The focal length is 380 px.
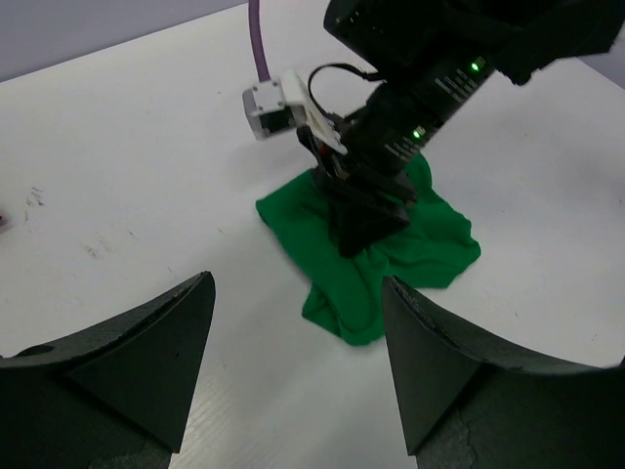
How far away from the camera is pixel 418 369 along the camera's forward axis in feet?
0.33

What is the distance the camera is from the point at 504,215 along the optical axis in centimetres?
47.6

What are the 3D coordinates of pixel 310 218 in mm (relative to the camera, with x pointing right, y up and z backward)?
(-1, 20, -405)

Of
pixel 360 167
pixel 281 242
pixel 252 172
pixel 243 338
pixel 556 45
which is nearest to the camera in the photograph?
pixel 556 45

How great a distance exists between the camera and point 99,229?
0.37m

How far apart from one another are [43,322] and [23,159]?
0.18 meters

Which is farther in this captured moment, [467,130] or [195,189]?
[467,130]

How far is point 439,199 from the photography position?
17.46 inches

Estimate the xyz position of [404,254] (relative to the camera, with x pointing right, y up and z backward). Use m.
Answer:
(0.098, -0.018, -0.400)

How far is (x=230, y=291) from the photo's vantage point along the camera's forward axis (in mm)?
367

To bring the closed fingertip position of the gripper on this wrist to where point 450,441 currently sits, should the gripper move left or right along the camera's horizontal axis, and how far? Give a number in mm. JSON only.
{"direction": "right", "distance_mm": 35}

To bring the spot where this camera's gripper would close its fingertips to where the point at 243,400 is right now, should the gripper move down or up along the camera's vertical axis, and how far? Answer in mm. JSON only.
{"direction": "down", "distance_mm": 121}

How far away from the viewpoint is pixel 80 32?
0.47 m

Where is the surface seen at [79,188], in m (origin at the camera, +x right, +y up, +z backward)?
(-0.239, 0.051, -0.392)

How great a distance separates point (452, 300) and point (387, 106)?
22.3cm

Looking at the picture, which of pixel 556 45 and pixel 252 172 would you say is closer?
pixel 556 45

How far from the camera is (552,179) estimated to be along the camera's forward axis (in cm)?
52.5

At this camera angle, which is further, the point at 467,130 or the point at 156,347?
the point at 467,130

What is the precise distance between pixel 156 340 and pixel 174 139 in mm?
392

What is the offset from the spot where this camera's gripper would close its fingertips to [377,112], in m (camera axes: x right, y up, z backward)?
(0.056, 0.112, -0.141)

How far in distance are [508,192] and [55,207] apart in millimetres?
527

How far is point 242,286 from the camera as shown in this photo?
0.37 metres

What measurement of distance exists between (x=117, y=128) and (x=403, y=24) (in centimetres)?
34.5

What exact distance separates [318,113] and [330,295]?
0.548 feet

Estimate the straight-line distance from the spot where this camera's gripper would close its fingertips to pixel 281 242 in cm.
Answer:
24.4

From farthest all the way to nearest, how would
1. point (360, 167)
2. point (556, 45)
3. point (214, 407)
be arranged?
1. point (214, 407)
2. point (360, 167)
3. point (556, 45)

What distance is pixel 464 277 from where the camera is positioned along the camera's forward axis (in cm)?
42.1
